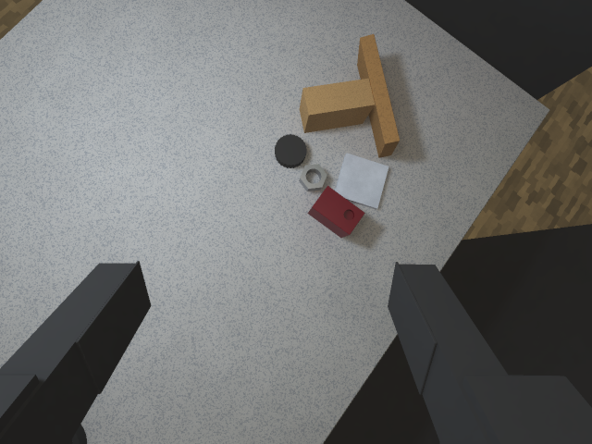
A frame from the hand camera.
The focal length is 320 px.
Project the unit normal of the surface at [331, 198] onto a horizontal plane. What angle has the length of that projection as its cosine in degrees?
90°
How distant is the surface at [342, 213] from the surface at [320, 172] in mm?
85 mm
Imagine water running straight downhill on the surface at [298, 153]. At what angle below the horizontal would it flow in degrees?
0°
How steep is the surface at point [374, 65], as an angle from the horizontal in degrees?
12°
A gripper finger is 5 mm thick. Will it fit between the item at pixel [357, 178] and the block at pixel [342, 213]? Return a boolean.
true
